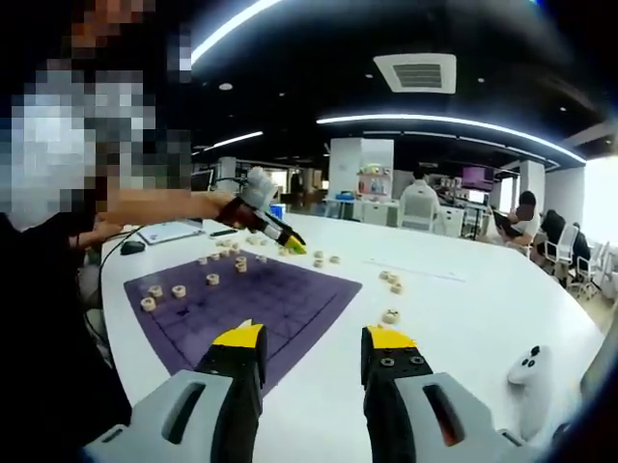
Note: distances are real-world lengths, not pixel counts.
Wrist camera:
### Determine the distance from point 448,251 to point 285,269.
about 60.0cm

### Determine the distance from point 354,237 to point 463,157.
about 571.7cm

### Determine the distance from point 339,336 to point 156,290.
about 32.9cm

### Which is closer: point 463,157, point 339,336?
point 339,336

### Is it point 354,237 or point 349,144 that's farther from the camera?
point 349,144

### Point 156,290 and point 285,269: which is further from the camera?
point 285,269

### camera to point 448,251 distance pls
about 64.5cm

